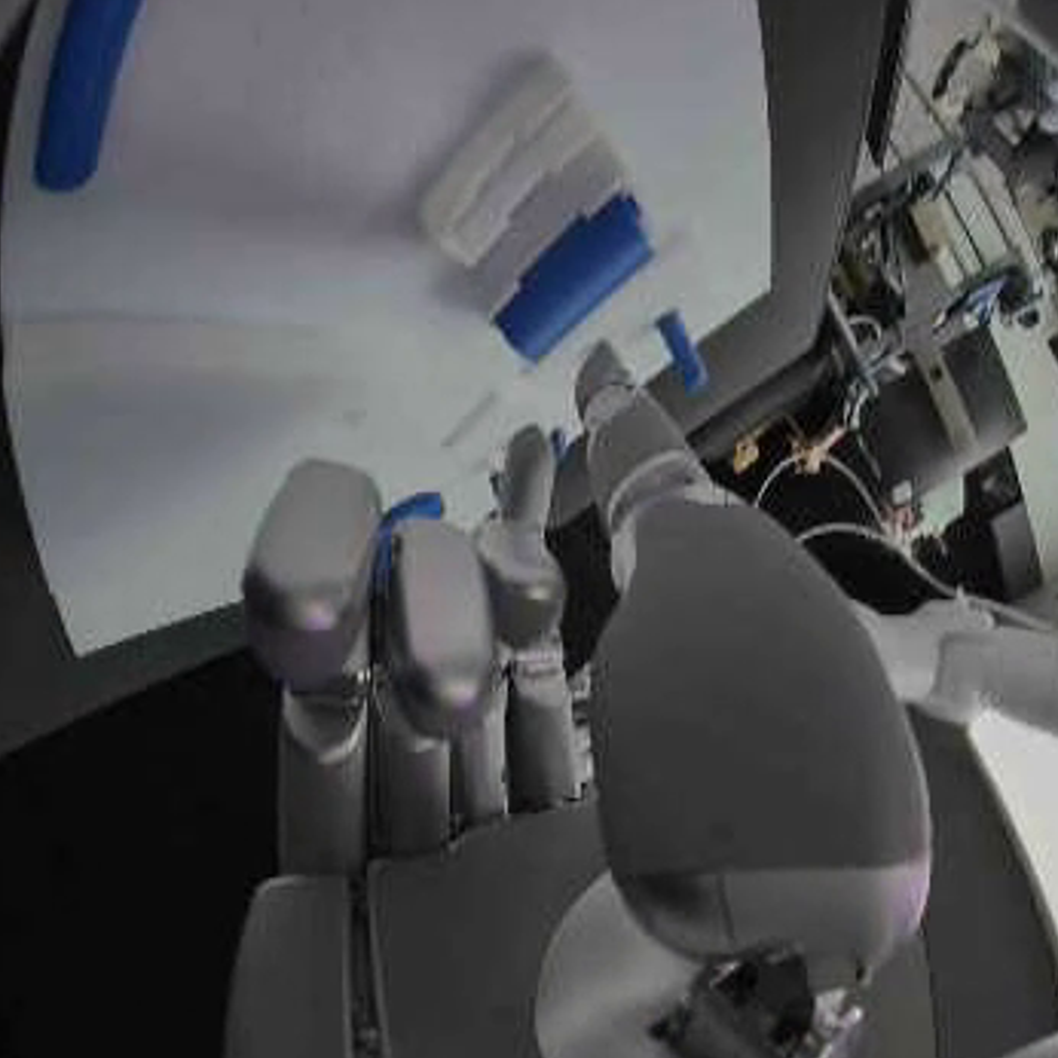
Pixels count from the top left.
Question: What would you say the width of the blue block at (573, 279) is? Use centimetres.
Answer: about 2.5 cm

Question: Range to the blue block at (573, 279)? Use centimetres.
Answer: about 13.1 cm

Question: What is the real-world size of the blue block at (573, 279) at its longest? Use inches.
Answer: about 2.4 in

